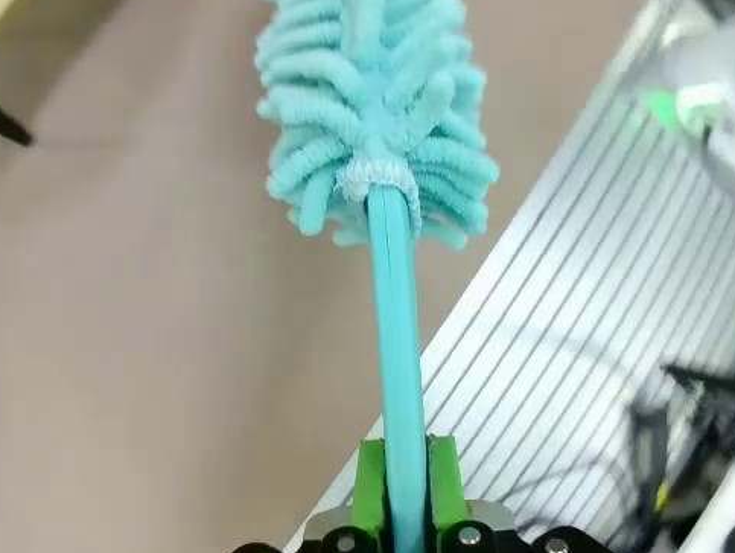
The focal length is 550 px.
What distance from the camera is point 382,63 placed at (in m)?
0.131

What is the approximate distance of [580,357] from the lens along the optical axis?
67.7 cm

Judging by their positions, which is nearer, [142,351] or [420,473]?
[420,473]

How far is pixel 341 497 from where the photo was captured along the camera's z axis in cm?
61.6

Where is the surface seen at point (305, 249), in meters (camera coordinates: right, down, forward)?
(-0.052, -0.023, 0.463)

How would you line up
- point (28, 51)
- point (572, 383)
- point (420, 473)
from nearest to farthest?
point (420, 473) → point (28, 51) → point (572, 383)

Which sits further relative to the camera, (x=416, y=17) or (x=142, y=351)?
(x=142, y=351)

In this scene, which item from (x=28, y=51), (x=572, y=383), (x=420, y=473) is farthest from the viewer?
(x=572, y=383)

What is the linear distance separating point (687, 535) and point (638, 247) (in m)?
0.434

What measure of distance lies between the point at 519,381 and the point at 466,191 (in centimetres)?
56.1

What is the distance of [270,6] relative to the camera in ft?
1.473

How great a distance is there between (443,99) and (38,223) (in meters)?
0.417

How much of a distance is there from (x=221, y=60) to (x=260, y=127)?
0.234 ft

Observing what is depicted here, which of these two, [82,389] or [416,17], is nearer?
[416,17]

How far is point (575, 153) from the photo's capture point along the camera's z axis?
671mm

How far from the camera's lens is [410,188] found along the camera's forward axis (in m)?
0.130

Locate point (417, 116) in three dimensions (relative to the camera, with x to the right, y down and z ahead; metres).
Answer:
(0.012, -0.039, 0.129)

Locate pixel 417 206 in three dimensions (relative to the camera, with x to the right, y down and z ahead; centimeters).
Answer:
(1.2, -1.7, 13.4)

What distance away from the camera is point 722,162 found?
69.9 cm

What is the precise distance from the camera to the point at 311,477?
1.543 ft

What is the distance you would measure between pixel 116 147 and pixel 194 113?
0.238 feet

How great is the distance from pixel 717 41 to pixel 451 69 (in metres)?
0.679

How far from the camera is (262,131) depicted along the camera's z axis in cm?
45.3
